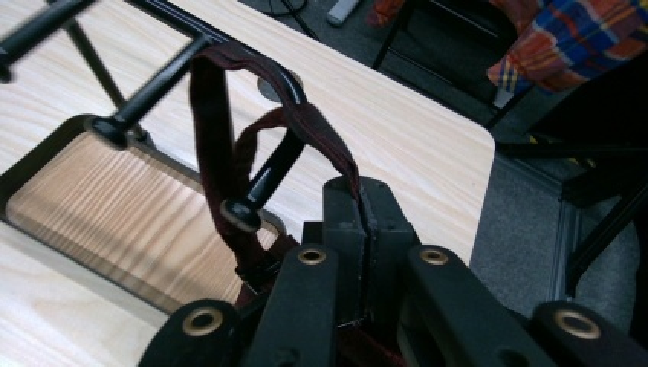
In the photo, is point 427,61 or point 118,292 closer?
point 118,292

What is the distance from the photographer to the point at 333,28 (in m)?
1.386

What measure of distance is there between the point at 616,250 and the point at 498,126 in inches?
24.85

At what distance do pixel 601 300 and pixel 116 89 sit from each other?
4.956ft

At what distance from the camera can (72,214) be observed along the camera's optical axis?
0.257 meters

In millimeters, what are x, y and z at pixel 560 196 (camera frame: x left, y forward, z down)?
(-930, 1296, 53)

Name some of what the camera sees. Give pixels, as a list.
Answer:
- dark maroon strap (217, 129)

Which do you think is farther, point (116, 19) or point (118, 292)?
point (116, 19)

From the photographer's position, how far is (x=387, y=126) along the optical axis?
37.4 centimetres

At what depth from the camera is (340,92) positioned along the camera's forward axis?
1.247 ft

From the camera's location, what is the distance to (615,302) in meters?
1.150

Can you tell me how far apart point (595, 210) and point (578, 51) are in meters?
0.827

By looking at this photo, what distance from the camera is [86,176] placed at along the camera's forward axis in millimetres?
271

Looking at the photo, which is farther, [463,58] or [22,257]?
[463,58]

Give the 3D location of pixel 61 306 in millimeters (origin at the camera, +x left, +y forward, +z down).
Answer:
(189, 238, 89)

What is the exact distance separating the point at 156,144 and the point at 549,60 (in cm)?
90.3

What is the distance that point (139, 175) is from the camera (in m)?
0.281

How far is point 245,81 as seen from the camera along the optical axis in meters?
0.359
